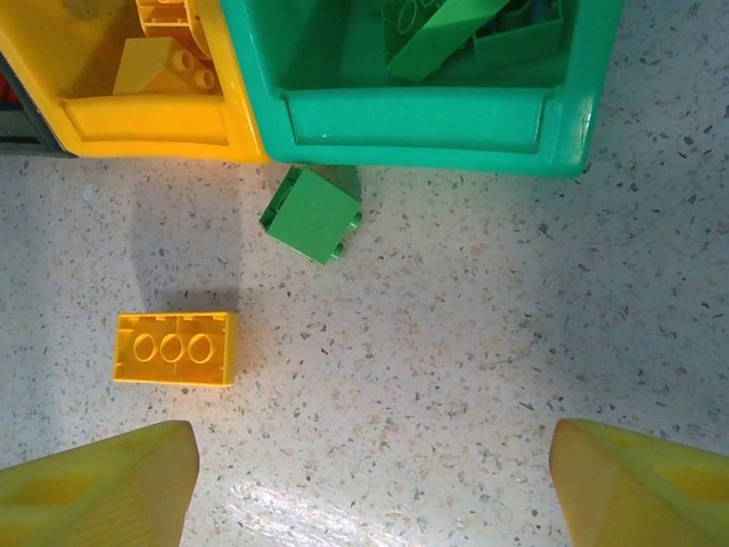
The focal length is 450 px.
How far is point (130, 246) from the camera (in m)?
0.246
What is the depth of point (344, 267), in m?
0.201
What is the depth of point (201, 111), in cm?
18.5
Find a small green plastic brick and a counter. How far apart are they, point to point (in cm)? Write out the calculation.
Small green plastic brick: at (310, 214), depth ~ 18.2 cm
Counter: at (478, 341), depth ~ 17.6 cm
Difference in the image plane ~ 8.4 cm
Depth difference = 18.2 - 17.6 = 0.6 cm
Distance = sqrt(difference in the image plane**2 + depth difference**2) = sqrt(8.4**2 + 0.6**2) = 8.4 cm
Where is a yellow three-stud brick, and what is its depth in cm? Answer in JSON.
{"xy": [174, 348], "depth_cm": 20.1}
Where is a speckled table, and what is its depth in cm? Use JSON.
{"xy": [456, 341], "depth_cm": 17.9}
